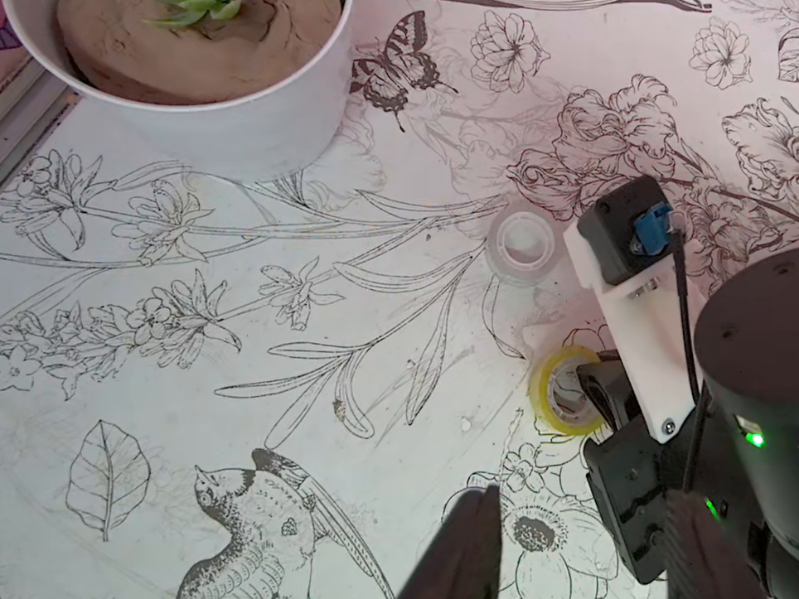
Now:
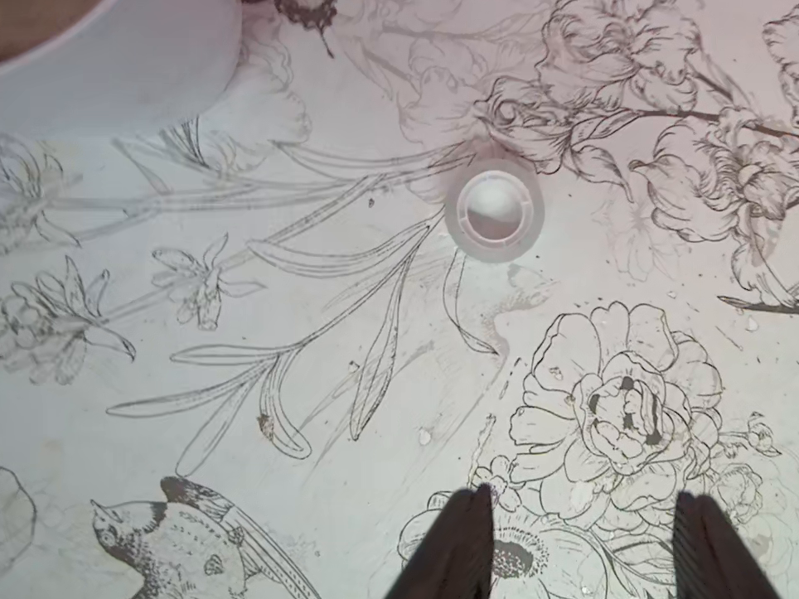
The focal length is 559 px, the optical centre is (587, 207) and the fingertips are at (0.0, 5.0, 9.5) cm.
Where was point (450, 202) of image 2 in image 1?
[489, 238]
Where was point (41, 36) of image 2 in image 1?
[249, 90]
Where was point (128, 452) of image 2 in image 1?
[229, 426]
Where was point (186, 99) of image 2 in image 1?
[300, 155]
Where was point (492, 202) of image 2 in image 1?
[521, 239]
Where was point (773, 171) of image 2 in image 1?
[737, 225]
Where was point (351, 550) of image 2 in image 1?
[403, 519]
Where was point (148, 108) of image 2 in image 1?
[277, 157]
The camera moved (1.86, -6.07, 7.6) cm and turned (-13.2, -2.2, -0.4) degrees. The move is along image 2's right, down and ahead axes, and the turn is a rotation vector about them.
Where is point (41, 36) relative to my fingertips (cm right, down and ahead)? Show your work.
In image 1: (249, 90)
Lens distortion: small
With the camera's turn undone = (249, 90) rotated by (13.2, 2.2, 0.4) degrees = (254, -52)
Parallax in x = 254 − 41 = 213 px
Pixels from centre = 254 − 587 = -333 px
Depth = (focal length × move right − pixels from centre × move ahead) ÷ parallax = (559 × 1.86 − (-333) × 7.6) ÷ 213 = (1039.74 − (-2530.8)) ÷ 213 = 3570.54 ÷ 213 = 16.8 cm
Right of the camera ≈ -16.5 cm
Down from the camera ≈ -4.9 cm
From the fingertips = (right, down, depth) − fingertips = (-16.5, -4.9, 16.8) − (0.0, 5.0, 9.5) = (-16.5, -9.9, 7.3) cm
Is that point where the fingertips would close? no
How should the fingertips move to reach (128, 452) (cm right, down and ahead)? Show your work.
In image 1: (229, 426)
Lens distortion: small
With the camera's turn undone = (229, 426) rotated by (13.2, 2.2, 0.4) degrees = (277, 282)
Parallax in y = 282 − 452 = -170 px
Pixels from centre = 282 − 207 = 75 px
Depth = (focal length × move down − pixels from centre × move ahead) ÷ parallax = (559 × (-6.07) − 75 × 7.6) ÷ (-170) = (-3393.13 − 570) ÷ (-170) = -3963.13 ÷ (-170) = 23.3 cm
Right of the camera ≈ -19.1 cm
Down from the camera ≈ 9.6 cm
From the fingertips = (right, down, depth) − fingertips = (-19.1, 9.6, 23.3) − (0.0, 5.0, 9.5) = (-19.1, 4.6, 13.8) cm
Is that point where the fingertips would close? no
